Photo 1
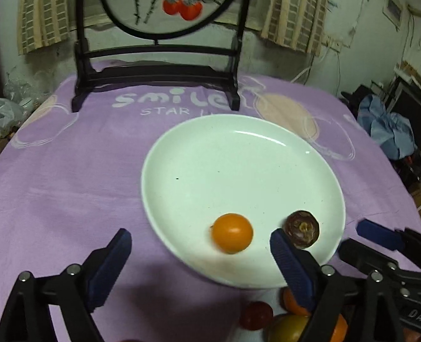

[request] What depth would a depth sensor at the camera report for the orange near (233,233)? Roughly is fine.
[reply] About 16 cm.
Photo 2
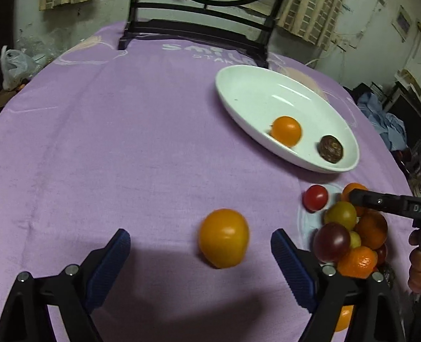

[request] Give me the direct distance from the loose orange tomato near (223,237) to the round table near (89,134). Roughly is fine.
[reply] About 16 cm, straight-line.
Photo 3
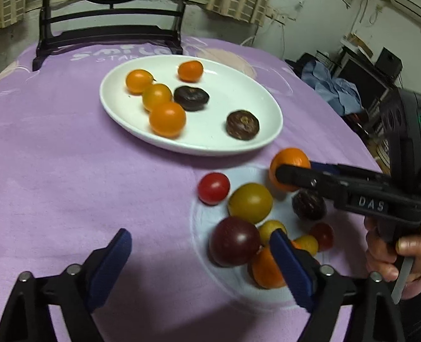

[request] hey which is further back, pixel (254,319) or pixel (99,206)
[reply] That's pixel (99,206).
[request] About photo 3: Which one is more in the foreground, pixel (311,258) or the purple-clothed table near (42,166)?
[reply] Pixel (311,258) is nearer the lens.
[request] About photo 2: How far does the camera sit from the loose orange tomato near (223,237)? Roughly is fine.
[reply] Around 12 cm.
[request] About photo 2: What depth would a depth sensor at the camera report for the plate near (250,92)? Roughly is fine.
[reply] Around 31 cm.
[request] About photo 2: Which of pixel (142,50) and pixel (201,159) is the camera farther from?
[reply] Pixel (142,50) lies farther out.
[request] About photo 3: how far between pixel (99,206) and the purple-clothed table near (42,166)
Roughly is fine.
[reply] Approximately 8 cm.
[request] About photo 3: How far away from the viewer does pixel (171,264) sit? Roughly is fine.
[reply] About 13 cm from the camera.
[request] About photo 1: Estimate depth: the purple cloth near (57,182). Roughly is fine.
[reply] 20 cm or so.
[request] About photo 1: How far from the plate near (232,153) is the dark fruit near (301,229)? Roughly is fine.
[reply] Roughly 15 cm in a straight line.
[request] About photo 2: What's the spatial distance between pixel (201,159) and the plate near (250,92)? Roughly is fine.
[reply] Best guess: 19 cm.
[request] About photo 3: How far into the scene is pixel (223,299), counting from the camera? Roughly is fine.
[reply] The camera is 13 cm from pixel (223,299).
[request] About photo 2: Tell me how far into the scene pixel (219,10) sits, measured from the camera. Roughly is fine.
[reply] Close to 79 cm.
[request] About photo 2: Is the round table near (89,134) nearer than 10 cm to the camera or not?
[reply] no
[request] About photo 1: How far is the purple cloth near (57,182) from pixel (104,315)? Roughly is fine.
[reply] ~18 cm
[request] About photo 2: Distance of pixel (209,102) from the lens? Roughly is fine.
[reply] 26 cm from the camera.
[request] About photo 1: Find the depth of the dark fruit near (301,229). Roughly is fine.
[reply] It's about 18 cm away.
